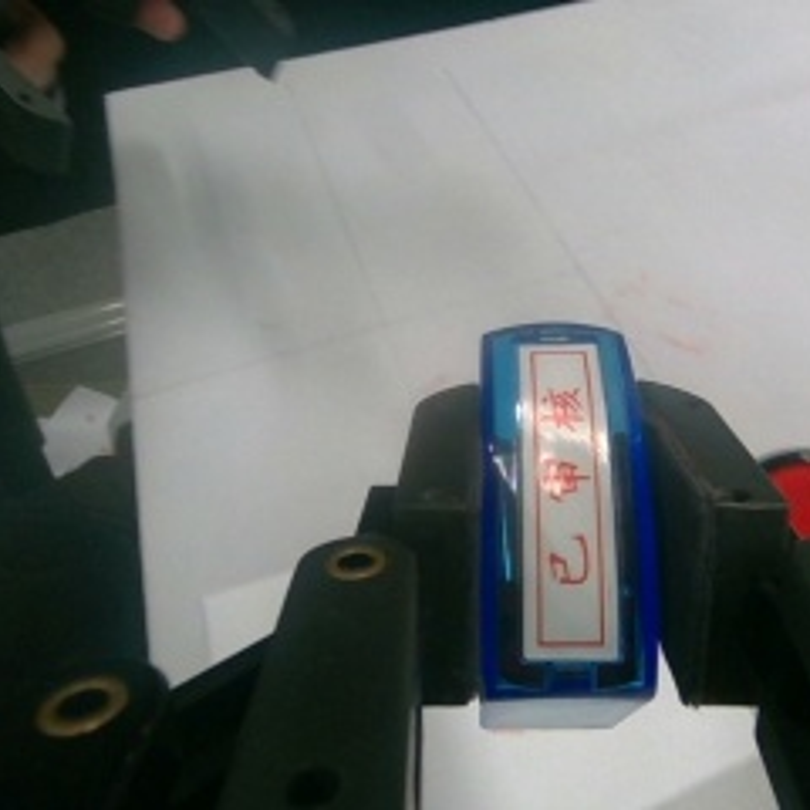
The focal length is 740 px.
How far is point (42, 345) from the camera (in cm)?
124.2
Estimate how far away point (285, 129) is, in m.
0.413
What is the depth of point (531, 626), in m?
0.083
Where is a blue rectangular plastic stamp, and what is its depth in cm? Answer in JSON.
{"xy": [568, 548], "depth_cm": 8.5}
